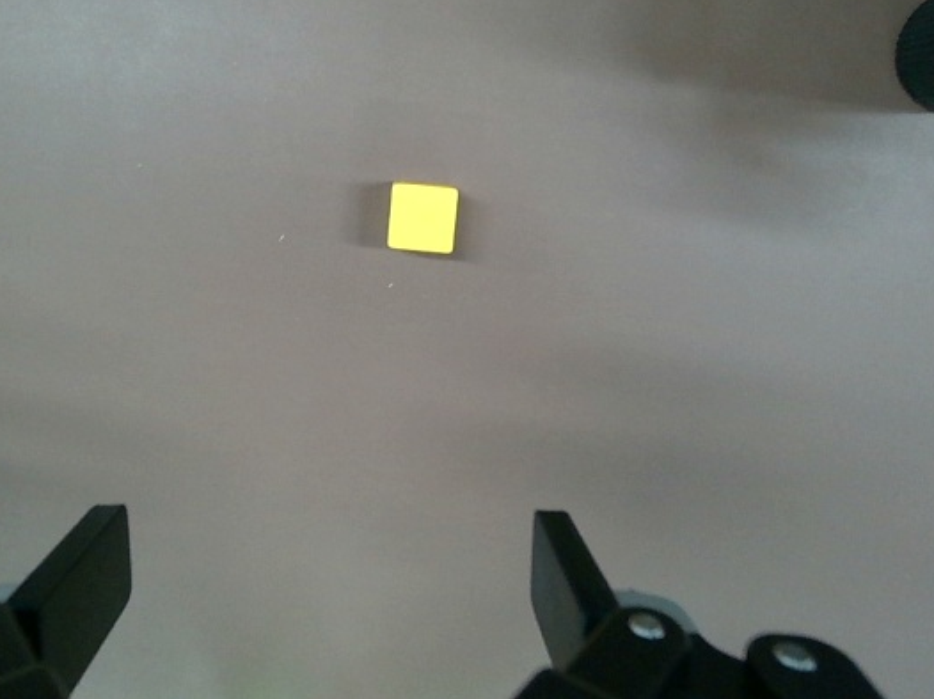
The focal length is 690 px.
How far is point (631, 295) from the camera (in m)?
0.576
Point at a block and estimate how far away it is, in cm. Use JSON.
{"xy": [425, 217], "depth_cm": 52.0}
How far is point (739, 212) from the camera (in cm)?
56.1
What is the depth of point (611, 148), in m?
0.555
